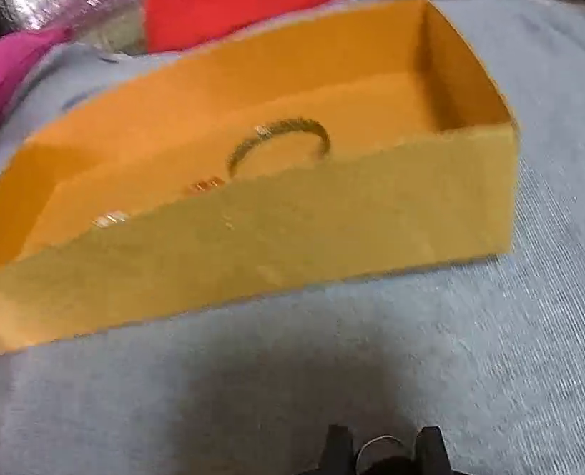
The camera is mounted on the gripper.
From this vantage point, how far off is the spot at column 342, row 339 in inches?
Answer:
6.6
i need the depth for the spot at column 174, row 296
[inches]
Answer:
7.7
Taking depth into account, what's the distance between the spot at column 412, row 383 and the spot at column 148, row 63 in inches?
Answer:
23.8
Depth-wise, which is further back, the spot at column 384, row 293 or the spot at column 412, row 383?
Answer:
spot at column 384, row 293
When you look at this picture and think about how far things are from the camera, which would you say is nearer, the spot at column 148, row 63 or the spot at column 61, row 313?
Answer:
spot at column 61, row 313
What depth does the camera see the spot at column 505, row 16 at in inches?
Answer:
14.0
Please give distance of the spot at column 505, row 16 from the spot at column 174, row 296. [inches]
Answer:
15.2
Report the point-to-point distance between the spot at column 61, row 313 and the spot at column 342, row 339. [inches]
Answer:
5.9
